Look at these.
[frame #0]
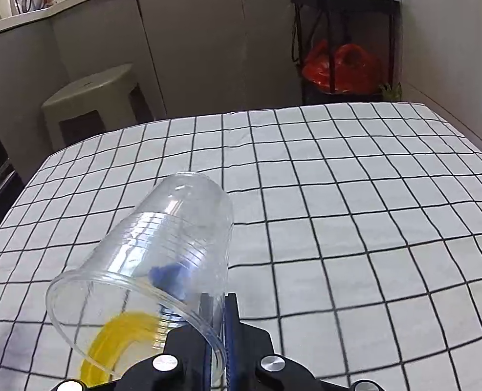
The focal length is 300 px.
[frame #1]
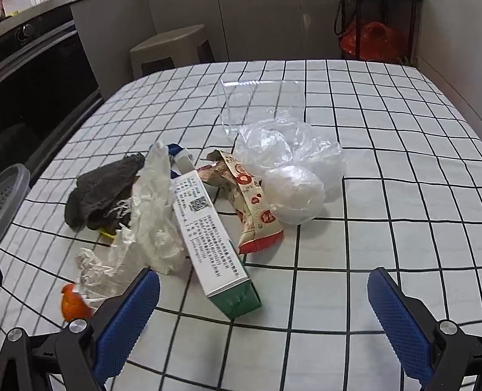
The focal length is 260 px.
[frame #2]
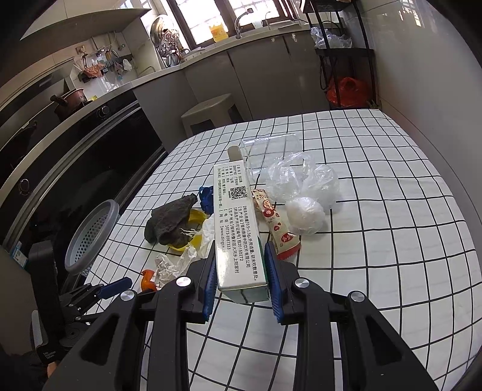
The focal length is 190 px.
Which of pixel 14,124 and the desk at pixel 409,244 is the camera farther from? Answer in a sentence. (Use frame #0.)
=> Depth comparison of pixel 14,124 and the desk at pixel 409,244: the farther is pixel 14,124.
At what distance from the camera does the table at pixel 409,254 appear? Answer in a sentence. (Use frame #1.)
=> The table at pixel 409,254 has a depth from the camera of 16.6 cm.
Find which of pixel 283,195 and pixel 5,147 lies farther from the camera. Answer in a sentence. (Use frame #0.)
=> Between pixel 283,195 and pixel 5,147, the greater distance from the camera belongs to pixel 5,147.
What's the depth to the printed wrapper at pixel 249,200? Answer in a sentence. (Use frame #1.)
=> The distance from the camera to the printed wrapper at pixel 249,200 is 18.0 cm.
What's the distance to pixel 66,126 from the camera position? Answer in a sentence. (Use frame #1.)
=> Pixel 66,126 sits 68.4 cm from the camera.
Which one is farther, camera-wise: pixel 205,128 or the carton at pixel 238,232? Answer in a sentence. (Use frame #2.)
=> Between pixel 205,128 and the carton at pixel 238,232, the greater distance from the camera belongs to pixel 205,128.
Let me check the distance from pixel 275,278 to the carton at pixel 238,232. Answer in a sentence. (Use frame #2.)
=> Pixel 275,278 and the carton at pixel 238,232 sit about 3.6 cm from each other.
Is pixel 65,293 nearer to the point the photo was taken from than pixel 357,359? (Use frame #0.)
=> Yes
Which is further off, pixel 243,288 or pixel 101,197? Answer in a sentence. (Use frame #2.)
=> Of pixel 243,288 and pixel 101,197, the one sitting further away is pixel 101,197.
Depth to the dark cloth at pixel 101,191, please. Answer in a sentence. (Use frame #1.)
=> The distance between the lens and the dark cloth at pixel 101,191 is 22.6 cm.
